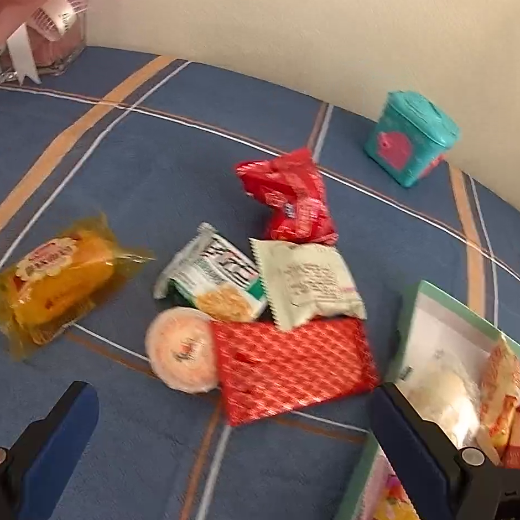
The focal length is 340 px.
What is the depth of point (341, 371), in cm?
21.2
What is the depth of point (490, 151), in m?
0.370
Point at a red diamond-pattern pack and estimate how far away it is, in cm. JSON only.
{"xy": [288, 367], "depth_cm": 19.7}
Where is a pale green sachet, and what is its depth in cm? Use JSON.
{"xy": [307, 281], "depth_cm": 21.6}
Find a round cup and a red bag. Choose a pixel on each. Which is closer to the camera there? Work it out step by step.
Round cup: at (180, 348), depth ≈ 18.0 cm
Red bag: at (290, 195), depth ≈ 23.6 cm
Depths: 18.0 < 23.6
Answer: round cup
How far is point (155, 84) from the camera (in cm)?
34.8
